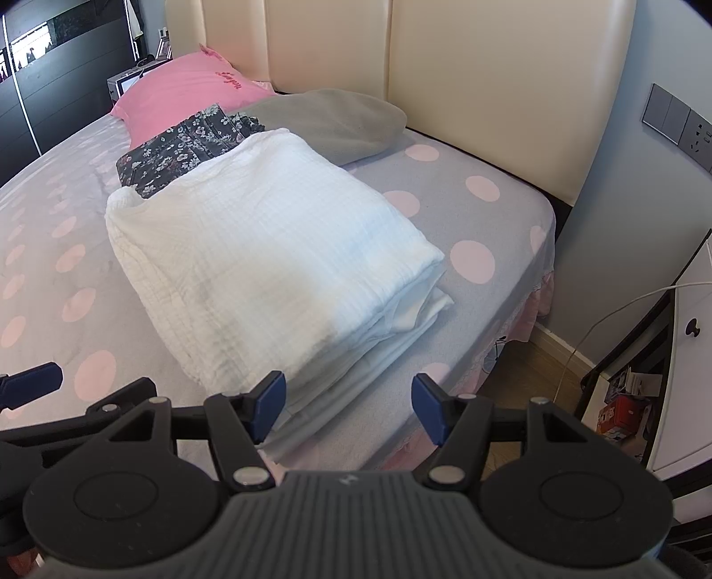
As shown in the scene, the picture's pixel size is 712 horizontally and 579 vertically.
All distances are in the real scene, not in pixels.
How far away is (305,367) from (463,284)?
25.7 centimetres

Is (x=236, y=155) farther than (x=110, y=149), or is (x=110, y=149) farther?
(x=110, y=149)

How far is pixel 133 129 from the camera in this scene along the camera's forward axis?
72.0 centimetres

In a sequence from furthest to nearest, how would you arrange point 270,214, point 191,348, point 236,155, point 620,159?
point 620,159, point 236,155, point 270,214, point 191,348

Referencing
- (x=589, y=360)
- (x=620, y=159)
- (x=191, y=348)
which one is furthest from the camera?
(x=589, y=360)

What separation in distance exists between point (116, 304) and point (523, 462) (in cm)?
49.4

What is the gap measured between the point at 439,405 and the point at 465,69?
0.663 meters

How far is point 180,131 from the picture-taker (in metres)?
0.499

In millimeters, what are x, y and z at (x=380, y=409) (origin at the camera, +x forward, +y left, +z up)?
(311, -28, -106)

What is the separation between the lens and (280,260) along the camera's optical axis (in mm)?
265

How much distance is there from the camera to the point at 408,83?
0.617m

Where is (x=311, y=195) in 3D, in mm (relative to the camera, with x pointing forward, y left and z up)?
(302, 38, 99)

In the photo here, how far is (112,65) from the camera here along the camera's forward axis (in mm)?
1445

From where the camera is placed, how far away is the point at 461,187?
544 mm

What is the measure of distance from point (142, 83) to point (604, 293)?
5.075ft

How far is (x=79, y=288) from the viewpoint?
0.405 meters

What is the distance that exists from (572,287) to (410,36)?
69.3 cm

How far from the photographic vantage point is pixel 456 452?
0.212 ft

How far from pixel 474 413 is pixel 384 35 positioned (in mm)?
779

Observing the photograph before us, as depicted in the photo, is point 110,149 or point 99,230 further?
point 110,149

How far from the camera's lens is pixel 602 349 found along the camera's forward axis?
71.8 centimetres

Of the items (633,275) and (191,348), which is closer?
(191,348)

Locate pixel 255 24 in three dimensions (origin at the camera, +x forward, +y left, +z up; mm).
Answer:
(758, 306, 881)
